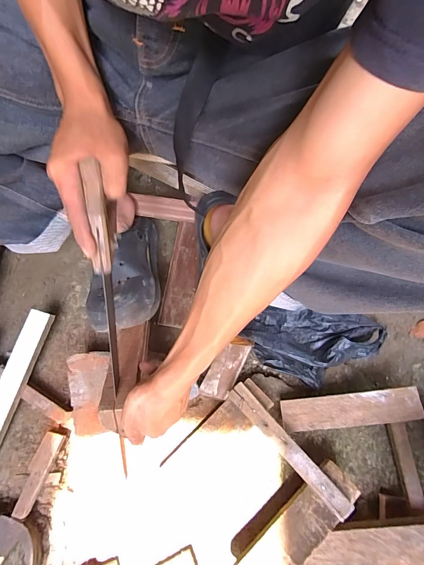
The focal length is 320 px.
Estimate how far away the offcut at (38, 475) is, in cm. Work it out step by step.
Edges: (56, 432), (16, 519)
Real size ≈ 15.7 cm
Size in pixels = √((56 − 16)² + (519 − 432)²) = 96 px
Depth = focal length × real size / size in pixels = 320 × 15.7 / 96 = 52.3 cm
